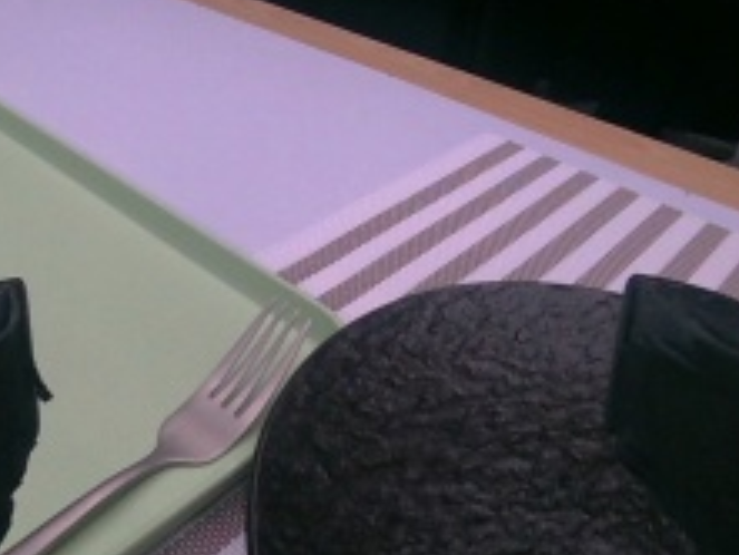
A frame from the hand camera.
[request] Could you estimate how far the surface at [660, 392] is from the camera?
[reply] 8.7 centimetres or so.
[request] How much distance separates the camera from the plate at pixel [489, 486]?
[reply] Approximately 22.3 centimetres.
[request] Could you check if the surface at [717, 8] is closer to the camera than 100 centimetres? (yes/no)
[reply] No
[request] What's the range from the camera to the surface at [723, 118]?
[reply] Maybe 174.6 centimetres.
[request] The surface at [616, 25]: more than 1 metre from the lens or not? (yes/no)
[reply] Yes
